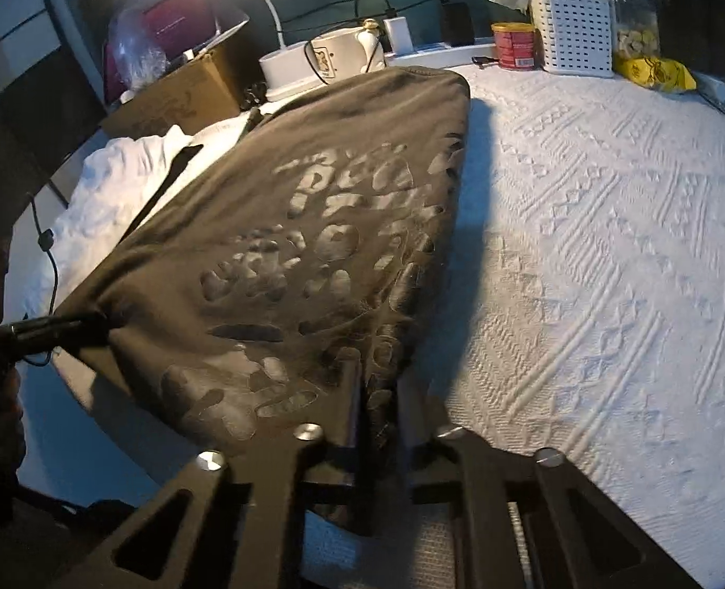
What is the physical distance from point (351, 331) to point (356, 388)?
1.42 inches

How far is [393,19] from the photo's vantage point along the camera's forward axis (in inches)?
12.63

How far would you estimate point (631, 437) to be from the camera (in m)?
0.082

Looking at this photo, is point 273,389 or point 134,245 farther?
point 134,245

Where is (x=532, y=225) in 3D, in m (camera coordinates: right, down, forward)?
(0.092, -0.037, 0.155)

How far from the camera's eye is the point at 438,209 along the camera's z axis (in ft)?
0.490

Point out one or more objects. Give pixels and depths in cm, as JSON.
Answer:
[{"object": "table", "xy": [616, 257], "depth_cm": 12.6}]

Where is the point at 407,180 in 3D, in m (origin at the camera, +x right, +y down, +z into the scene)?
(0.025, -0.063, 0.170)

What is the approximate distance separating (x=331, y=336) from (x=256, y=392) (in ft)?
0.125

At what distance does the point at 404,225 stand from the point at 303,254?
52 mm

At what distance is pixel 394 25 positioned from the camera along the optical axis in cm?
32.6

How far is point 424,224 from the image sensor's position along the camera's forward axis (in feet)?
0.479

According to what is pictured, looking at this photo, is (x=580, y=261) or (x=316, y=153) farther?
(x=316, y=153)

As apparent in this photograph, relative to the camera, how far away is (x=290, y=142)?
0.726ft

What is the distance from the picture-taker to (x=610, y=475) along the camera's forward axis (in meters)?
0.078

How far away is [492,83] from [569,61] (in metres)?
0.117

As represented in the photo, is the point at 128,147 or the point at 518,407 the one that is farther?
the point at 128,147

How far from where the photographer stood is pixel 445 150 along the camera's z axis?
0.174 meters
